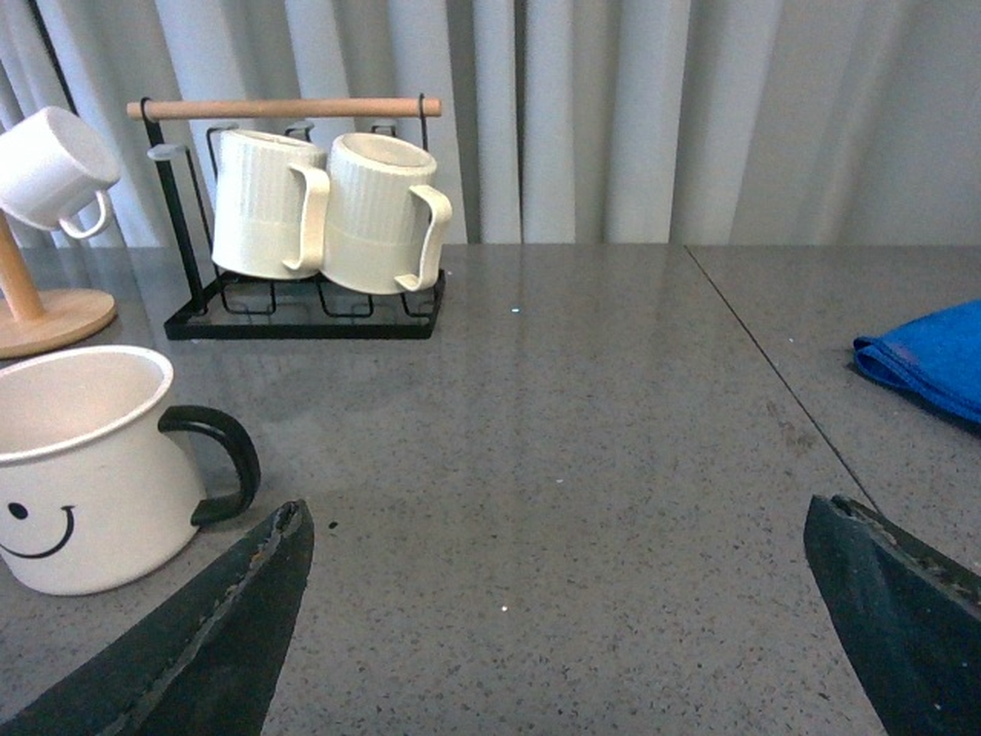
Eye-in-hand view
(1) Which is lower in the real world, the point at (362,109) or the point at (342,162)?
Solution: The point at (342,162).
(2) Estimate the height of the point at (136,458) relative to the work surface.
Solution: Around 6.9 centimetres.
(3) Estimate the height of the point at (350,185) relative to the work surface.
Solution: Around 13.2 centimetres.
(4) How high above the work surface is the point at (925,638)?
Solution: Around 16.1 centimetres.
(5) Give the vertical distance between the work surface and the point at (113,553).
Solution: Around 2.6 centimetres.
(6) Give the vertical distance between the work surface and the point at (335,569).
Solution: Around 0.0 centimetres.
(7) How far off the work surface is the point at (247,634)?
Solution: Around 16.1 centimetres.
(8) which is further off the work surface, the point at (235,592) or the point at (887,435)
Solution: The point at (235,592).
